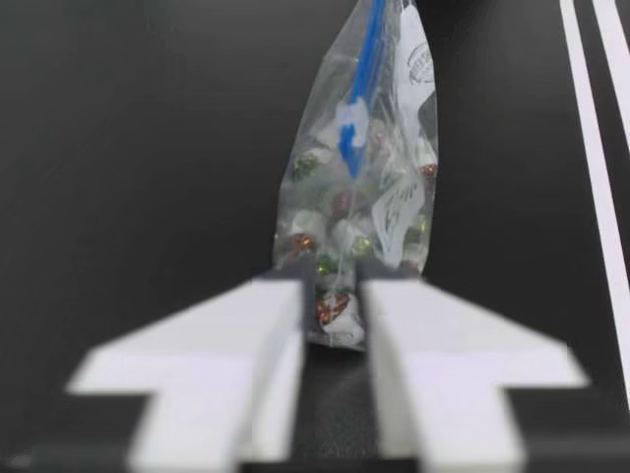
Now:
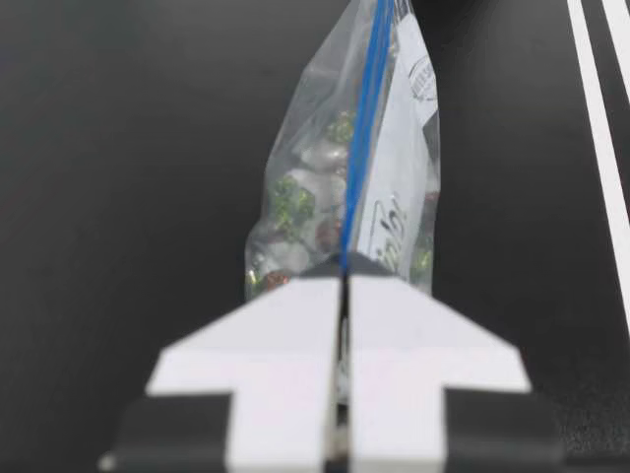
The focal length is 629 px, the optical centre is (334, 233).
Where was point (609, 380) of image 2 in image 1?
[589, 335]
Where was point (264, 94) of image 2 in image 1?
[280, 85]
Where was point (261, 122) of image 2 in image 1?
[278, 111]
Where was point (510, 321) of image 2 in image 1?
[501, 284]
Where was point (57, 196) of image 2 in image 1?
[97, 177]
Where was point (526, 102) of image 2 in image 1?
[520, 92]
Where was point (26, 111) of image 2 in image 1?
[66, 102]
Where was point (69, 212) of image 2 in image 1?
[108, 190]
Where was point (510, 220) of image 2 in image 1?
[503, 197]
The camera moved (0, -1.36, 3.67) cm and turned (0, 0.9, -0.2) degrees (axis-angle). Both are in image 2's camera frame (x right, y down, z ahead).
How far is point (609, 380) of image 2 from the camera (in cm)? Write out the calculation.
In image 1: (589, 335)
Lens distortion: small
With the camera's turn undone = (589, 335) rotated by (0, -0.9, 0.2) degrees = (577, 335)
Shift in y = 335 - 380 = -45 px
Pixels from centre = 335 - 233 = 102 px
Depth = (focal length * move down - pixels from centre * move ahead) / shift = (629 * (-1.36) - 102 * 3.67) / (-45) = (-855.44 - 374.34) / (-45) = -1229.78 / (-45) = 27.3 cm
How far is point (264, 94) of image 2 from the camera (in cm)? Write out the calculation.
In image 1: (280, 85)
Lens distortion: small
With the camera's turn undone = (280, 85) rotated by (0, -0.9, 0.2) degrees = (271, 85)
Shift in y = 85 - 94 = -9 px, too small to triangulate
Estimated depth ~ 37.6 cm
